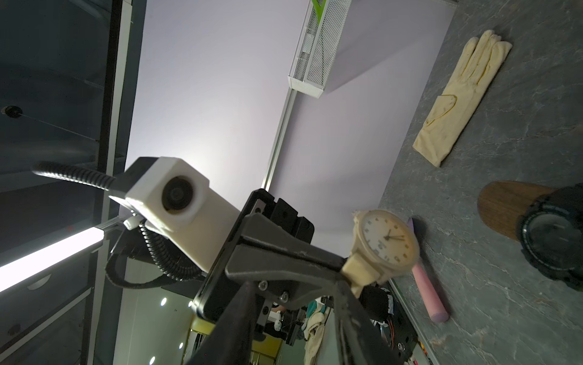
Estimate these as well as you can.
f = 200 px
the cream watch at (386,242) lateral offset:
45 mm right
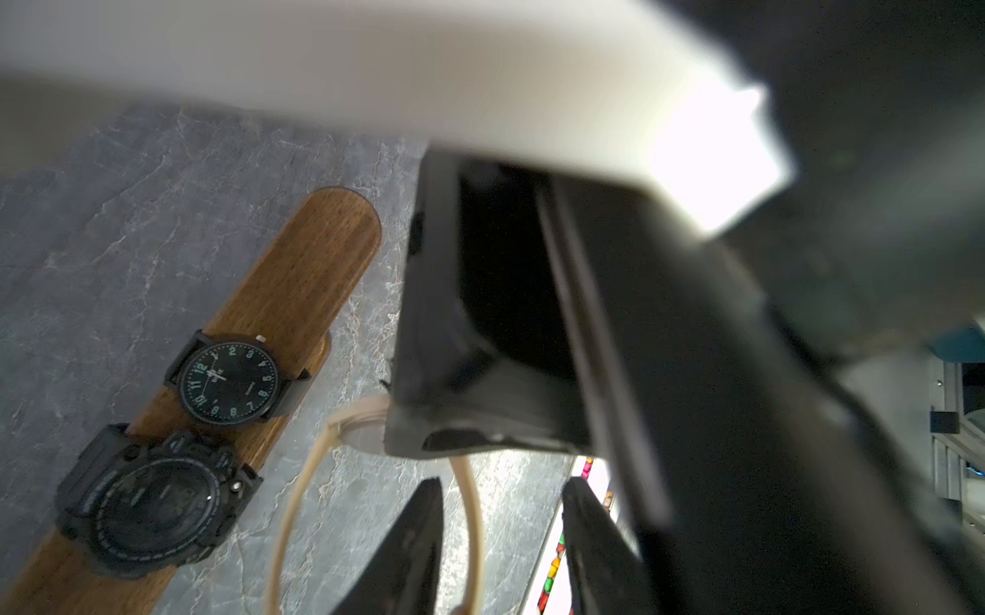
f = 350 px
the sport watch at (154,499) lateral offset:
144 mm left
